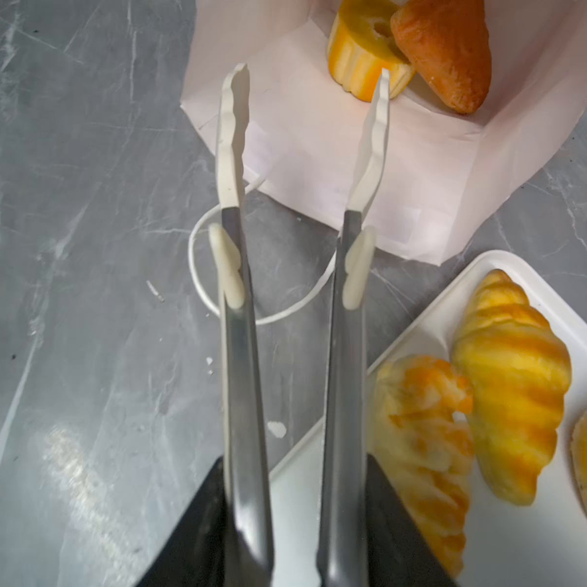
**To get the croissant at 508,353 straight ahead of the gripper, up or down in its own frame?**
In the gripper's own frame, the vertical direction toward the croissant at 508,353 is down.

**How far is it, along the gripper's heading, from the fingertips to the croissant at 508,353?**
10.8 centimeters or so.

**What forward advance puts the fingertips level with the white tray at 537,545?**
Looks like 5.9 centimeters.

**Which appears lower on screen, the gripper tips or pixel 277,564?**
In the picture, pixel 277,564 appears lower than the gripper tips.

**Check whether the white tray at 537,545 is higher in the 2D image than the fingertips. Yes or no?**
No.

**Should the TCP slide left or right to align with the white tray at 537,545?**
Easy: right.

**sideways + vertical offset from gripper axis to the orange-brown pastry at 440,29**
It's 12.2 centimeters right and 14.0 centimeters up in the gripper's frame.

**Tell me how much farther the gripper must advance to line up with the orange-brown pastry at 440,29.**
Roughly 26.3 centimeters.

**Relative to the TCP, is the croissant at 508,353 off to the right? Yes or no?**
Yes.

